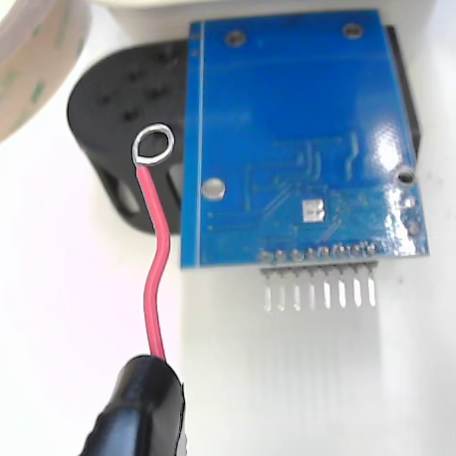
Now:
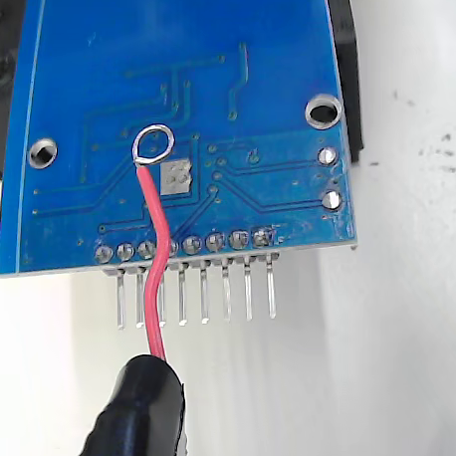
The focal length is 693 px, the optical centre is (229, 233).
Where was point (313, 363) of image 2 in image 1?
[373, 361]
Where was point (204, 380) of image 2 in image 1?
[293, 373]
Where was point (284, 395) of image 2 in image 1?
[352, 383]
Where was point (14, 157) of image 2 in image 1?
[191, 190]
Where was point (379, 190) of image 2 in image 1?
hidden
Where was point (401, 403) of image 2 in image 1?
[436, 389]
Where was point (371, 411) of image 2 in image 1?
[415, 394]
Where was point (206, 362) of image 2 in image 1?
[295, 360]
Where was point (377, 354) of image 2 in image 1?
[419, 355]
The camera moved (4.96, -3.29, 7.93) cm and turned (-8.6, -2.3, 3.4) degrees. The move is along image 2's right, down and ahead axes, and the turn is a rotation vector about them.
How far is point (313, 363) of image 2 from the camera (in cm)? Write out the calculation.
Match in image 1: (373, 361)
Lens distortion: too large to triangulate
Depth ≈ 21.0 cm
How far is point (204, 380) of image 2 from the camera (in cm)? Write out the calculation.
Match in image 1: (293, 373)
Lens distortion: small
Corrected for the turn = (293, 373) rotated by (8.6, 2.3, -3.4) degrees = (325, 263)
Parallax in x = 325 - 204 = 121 px
Pixels from centre = 325 - 229 = 96 px
Depth = (focal length * move right - pixels from centre * move ahead) / parallax = (693 * 4.96 - 96 * 7.93) / 121 = (3437.28 - 761.28) / 121 = 2676 / 121 = 22.1 cm
